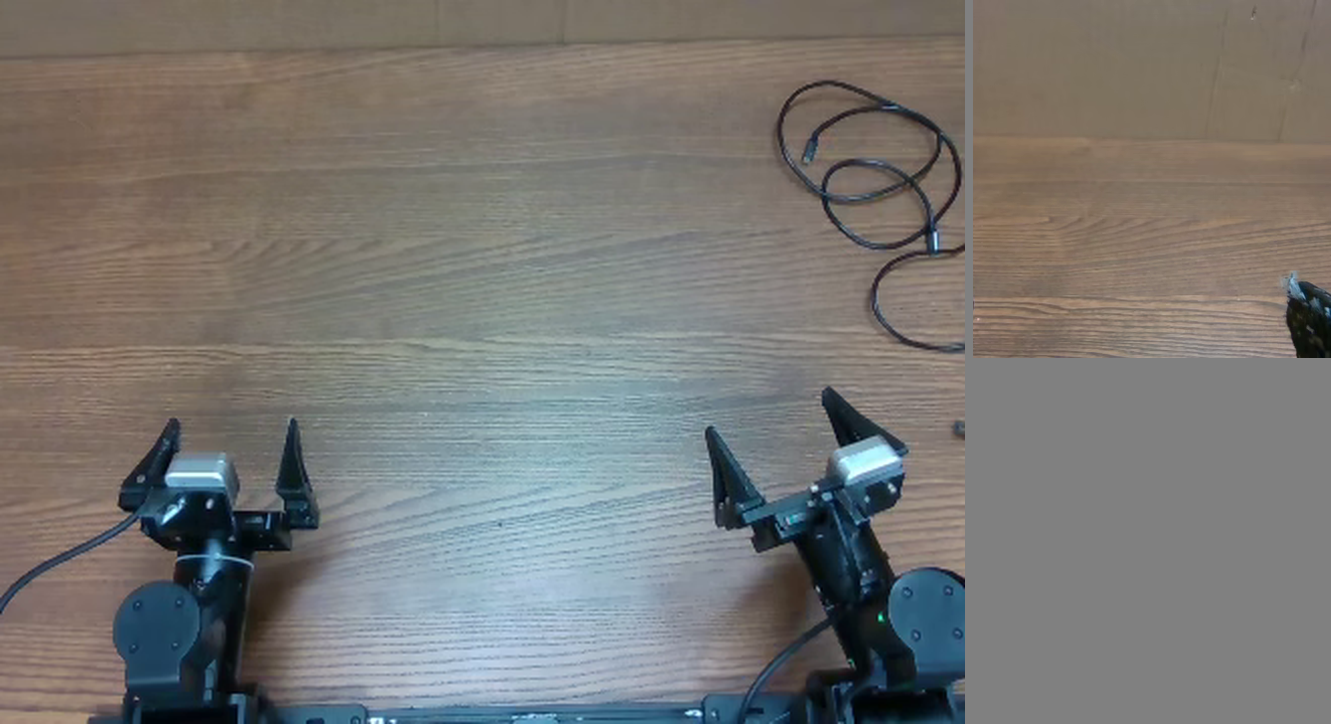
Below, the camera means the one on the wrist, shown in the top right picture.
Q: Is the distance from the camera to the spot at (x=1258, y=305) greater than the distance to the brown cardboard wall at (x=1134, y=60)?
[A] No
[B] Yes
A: [A]
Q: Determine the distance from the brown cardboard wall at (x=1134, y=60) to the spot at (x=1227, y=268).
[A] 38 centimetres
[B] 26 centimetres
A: [A]
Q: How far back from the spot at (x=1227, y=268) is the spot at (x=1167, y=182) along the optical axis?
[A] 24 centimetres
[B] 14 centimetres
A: [B]
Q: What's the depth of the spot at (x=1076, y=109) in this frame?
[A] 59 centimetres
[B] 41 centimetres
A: [A]
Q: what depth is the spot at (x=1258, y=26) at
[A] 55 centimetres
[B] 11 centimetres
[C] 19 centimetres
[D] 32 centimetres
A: [A]
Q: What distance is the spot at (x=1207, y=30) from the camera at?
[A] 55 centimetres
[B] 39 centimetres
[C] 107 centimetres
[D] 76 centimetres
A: [A]
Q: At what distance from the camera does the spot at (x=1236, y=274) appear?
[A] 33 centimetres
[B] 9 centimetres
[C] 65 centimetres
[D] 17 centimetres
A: [A]
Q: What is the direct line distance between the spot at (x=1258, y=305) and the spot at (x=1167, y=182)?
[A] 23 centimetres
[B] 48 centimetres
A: [A]
